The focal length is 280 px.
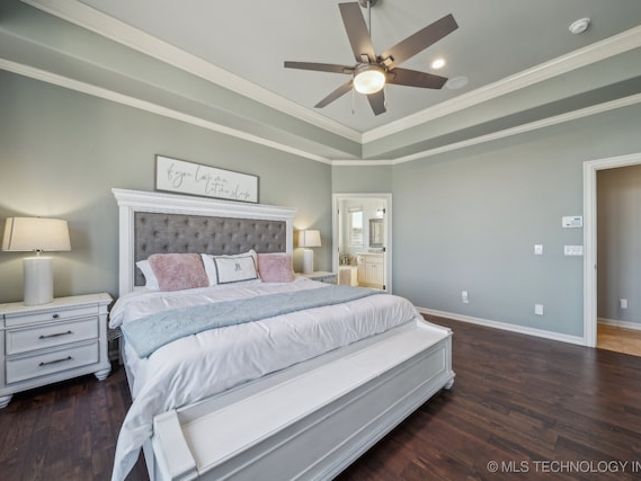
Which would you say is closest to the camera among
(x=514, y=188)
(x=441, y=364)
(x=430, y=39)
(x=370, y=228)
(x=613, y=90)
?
(x=430, y=39)

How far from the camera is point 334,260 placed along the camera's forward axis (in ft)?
16.2

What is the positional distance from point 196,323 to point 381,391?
3.80 ft

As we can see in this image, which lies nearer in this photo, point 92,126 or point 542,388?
point 542,388

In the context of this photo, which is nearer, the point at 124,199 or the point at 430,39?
the point at 430,39

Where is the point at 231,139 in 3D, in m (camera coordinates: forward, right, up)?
(3.74, -1.16, 1.34)

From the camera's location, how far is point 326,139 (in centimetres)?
416

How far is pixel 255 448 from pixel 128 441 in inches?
19.7

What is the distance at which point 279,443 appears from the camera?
1.22m

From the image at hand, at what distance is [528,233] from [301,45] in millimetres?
3447

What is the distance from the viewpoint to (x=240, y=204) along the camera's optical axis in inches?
144

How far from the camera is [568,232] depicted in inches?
126

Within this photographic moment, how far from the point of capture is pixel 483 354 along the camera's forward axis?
290 cm

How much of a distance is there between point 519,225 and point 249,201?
11.9 ft

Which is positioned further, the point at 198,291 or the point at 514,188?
the point at 514,188

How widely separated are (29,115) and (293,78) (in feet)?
7.88

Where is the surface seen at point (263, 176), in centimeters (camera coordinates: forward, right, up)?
(408, -82, 93)

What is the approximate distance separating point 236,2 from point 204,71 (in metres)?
0.95

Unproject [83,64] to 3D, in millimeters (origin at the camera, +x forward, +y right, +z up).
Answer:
(2412, -1960, 1462)

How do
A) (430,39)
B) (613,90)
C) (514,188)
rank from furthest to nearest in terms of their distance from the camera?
(514,188)
(613,90)
(430,39)

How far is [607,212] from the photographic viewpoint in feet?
12.3

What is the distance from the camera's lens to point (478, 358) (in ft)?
9.19

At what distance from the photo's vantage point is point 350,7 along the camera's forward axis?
5.17 ft
